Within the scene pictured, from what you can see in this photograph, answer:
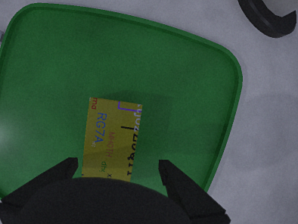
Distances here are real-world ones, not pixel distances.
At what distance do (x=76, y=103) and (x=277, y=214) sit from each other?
0.313 metres

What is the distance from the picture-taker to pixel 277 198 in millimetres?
187

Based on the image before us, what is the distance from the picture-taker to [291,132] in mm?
181

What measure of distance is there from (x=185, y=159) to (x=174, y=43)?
111mm

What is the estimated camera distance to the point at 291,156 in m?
0.184

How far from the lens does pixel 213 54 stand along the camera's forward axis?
0.536 ft

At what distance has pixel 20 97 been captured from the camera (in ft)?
0.494

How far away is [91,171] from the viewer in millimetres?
138

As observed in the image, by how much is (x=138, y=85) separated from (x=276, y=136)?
0.175 metres

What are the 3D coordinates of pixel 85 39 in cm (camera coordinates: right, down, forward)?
(-5.9, -6.9, 15.3)

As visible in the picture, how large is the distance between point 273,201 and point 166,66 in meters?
0.230

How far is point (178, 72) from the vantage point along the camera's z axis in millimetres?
162

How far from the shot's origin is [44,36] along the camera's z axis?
0.488 ft

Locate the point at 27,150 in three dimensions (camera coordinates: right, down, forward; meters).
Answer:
(-0.127, 0.041, 0.155)

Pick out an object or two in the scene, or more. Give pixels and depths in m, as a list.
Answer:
- box (110, 138): 0.138 m
- tray (110, 67): 0.157 m
